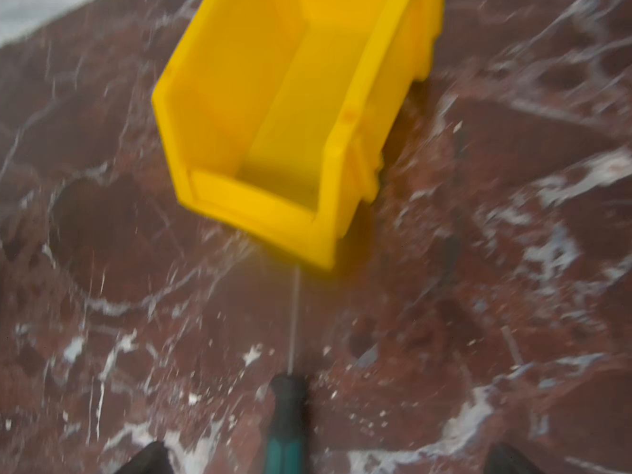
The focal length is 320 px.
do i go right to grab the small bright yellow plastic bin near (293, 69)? No
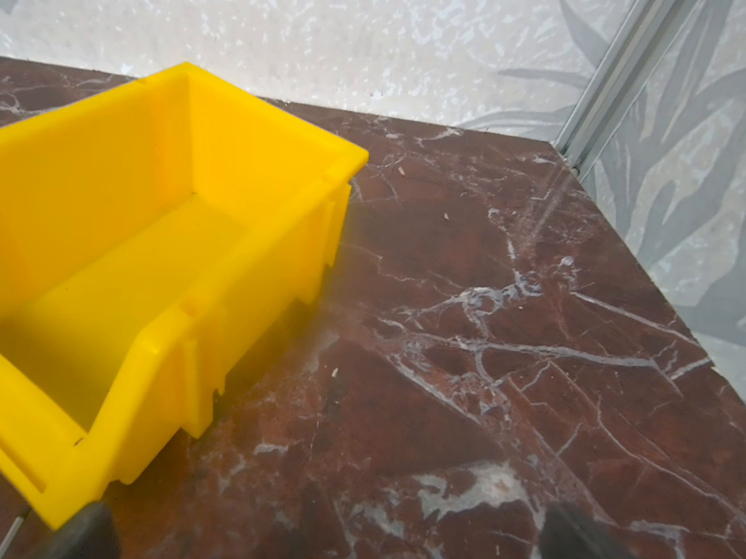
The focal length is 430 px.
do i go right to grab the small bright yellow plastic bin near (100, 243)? No
